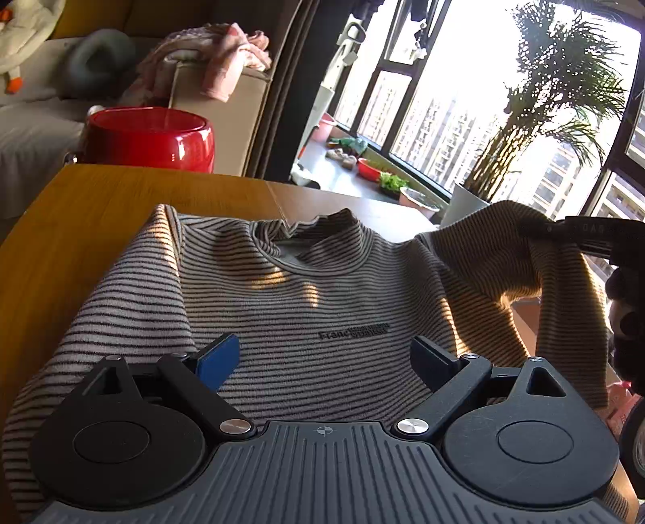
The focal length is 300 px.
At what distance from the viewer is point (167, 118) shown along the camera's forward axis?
0.418m

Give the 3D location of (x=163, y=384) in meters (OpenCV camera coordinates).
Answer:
(-0.051, 0.038, 0.081)

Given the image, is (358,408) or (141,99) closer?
(358,408)

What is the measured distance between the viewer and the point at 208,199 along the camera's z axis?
29.2 centimetres

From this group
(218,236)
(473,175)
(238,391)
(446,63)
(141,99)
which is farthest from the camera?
(446,63)

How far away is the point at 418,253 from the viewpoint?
27.8 cm

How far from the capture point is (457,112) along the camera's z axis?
7.160ft

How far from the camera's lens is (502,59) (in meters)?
1.668

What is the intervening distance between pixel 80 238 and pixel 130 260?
0.104m

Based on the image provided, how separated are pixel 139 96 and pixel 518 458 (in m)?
0.890

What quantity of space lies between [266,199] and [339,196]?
0.124m

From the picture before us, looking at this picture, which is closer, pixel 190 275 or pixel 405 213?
pixel 190 275

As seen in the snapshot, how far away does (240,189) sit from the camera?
0.335 meters

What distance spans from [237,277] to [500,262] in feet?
0.714

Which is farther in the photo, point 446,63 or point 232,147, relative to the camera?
point 446,63

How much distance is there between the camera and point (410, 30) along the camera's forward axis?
7.696 ft

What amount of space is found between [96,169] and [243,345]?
28.7 centimetres

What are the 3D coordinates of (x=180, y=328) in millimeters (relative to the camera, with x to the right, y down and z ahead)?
(-65, 28, 125)

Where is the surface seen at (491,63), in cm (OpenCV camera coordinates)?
(137.5, -166.9, 176.7)

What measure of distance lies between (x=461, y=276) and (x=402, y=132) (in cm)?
291.6

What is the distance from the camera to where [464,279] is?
0.254m

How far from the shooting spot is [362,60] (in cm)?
314.2

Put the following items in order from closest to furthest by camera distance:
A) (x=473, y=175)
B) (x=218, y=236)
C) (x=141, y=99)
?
(x=218, y=236), (x=141, y=99), (x=473, y=175)
